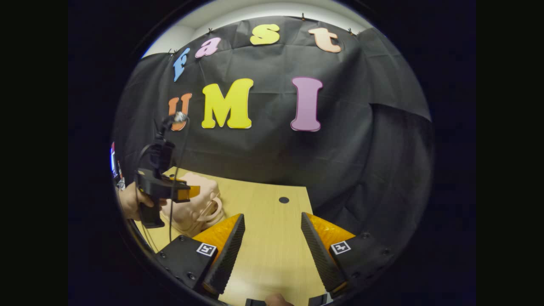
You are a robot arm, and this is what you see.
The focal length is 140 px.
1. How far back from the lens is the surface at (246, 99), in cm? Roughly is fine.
69 cm
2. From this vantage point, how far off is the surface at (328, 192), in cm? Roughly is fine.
88 cm
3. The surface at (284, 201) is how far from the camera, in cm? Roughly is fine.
71 cm
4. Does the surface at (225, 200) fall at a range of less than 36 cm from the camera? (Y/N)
N
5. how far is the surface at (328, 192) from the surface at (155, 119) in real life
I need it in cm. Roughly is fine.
152 cm
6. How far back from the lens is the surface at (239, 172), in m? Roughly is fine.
0.87 m
